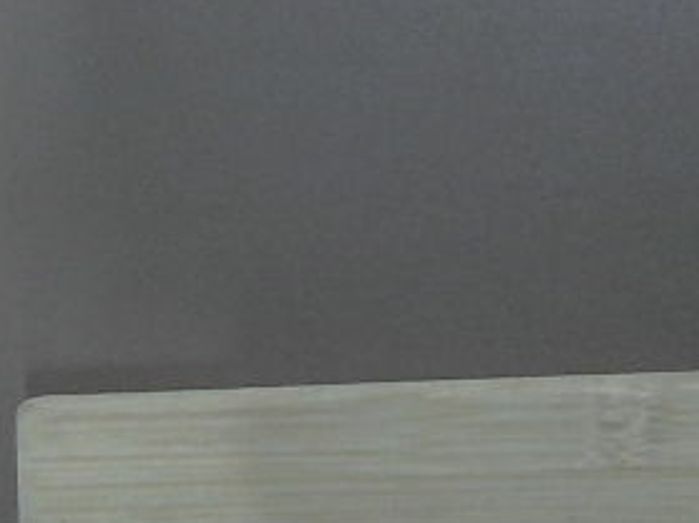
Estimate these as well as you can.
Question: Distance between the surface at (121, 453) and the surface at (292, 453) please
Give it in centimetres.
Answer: 4 cm

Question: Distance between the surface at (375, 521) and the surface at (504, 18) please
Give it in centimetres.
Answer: 13 cm

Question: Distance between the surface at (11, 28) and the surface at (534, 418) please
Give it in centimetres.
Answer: 17 cm

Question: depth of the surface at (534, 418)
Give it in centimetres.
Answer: 27 cm

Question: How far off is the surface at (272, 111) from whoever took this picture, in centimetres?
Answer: 30 cm

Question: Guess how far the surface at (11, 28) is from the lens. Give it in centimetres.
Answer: 31 cm

